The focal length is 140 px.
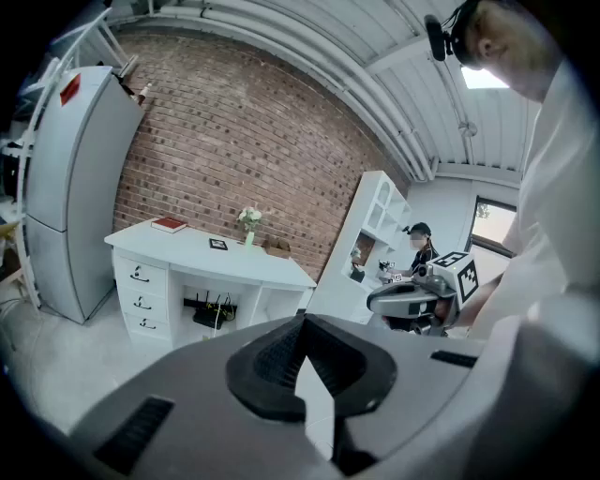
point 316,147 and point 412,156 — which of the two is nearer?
point 316,147

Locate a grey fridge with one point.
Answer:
(67, 187)

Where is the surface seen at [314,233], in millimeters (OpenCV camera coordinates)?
(135, -74, 1510)

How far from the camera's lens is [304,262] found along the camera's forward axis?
5.085ft

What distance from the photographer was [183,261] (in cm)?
54.6

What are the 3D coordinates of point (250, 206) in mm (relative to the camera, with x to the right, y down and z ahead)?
(-433, -289, 1142)

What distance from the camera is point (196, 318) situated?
942mm

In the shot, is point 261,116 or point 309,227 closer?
point 261,116

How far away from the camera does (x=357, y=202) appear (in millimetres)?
1475

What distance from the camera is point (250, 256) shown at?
95.6 cm

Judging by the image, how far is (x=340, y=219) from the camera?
63.67 inches

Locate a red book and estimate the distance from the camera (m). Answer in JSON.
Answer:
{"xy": [171, 225], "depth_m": 0.745}

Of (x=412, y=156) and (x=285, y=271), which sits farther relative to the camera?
(x=412, y=156)

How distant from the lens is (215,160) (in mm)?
907

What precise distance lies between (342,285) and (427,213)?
1.803 meters

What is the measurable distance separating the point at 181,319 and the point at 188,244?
73.4cm

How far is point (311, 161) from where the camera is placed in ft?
4.116

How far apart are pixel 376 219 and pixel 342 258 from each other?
577 millimetres

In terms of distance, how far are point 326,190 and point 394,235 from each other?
3.812 ft

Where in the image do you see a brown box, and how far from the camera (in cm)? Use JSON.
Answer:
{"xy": [277, 248], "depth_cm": 115.0}
